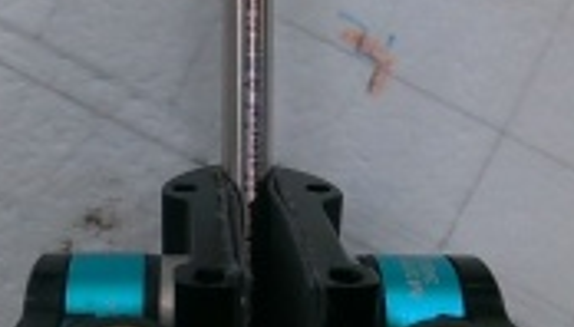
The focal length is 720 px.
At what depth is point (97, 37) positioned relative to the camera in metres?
0.110

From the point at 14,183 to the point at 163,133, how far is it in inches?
0.98

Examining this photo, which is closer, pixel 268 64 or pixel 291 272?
pixel 291 272

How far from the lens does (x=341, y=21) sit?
0.114 m

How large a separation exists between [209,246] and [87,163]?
38 mm

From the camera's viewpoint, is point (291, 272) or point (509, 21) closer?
point (291, 272)

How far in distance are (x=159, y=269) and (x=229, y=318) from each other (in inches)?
0.42

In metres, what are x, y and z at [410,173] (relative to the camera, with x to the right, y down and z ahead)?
(0.018, 0.002, 0.114)

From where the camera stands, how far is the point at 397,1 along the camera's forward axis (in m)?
0.115

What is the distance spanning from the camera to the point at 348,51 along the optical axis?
0.114 meters

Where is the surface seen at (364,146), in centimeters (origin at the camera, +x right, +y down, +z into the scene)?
(1.1, -0.2, 11.4)

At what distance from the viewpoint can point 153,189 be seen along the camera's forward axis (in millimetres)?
111

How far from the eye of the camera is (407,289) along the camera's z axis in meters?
0.079

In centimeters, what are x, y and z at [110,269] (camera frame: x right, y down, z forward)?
(-2.0, 1.2, 7.9)

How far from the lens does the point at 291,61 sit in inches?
4.44

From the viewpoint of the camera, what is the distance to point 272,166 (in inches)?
4.09

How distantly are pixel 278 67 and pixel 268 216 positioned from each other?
3.0 centimetres

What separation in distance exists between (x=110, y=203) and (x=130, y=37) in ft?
0.086

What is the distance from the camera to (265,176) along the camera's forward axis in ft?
0.326

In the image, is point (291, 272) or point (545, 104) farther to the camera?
point (545, 104)

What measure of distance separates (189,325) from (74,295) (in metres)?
0.013
